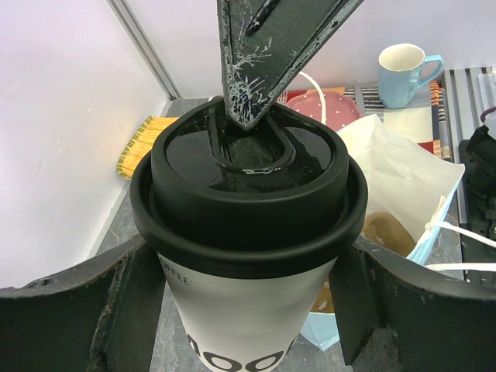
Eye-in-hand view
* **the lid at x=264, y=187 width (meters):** 0.063
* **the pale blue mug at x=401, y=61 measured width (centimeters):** 11.7
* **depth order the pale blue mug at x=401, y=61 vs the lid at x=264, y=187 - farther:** pale blue mug
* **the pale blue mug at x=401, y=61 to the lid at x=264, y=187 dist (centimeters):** 65.5
